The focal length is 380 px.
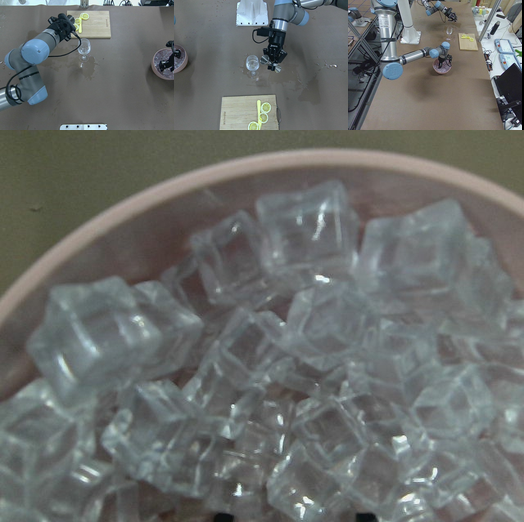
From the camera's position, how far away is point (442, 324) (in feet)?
0.38

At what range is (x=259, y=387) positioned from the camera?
0.13 meters

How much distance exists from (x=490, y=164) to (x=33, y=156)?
0.700ft

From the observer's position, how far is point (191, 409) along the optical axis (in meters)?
0.13

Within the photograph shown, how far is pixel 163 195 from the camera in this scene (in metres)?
0.08

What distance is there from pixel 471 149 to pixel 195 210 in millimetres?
160

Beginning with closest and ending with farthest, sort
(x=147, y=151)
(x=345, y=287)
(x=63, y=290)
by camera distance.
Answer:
(x=63, y=290) → (x=345, y=287) → (x=147, y=151)

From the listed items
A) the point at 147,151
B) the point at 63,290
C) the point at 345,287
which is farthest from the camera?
the point at 147,151

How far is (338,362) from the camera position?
12.6 centimetres

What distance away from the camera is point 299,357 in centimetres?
12.4

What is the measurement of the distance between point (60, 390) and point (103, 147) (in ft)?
0.40

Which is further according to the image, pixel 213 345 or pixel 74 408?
pixel 213 345

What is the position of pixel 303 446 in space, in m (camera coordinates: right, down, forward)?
(0.015, 0.046, 0.142)

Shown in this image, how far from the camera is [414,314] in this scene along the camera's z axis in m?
0.12

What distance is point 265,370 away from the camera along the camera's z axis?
13.0 centimetres

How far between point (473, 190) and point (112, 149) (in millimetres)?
149

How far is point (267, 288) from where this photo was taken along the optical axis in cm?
11.4

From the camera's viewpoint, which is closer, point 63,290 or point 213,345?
point 63,290

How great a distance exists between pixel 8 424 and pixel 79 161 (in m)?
0.12

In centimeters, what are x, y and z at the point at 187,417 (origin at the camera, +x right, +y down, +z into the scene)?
(-2.5, 3.0, 12.5)

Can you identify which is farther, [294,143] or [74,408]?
[294,143]

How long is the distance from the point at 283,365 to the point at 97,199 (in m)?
0.12

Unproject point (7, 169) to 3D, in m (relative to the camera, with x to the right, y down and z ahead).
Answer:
(-0.112, -0.068, 0.165)
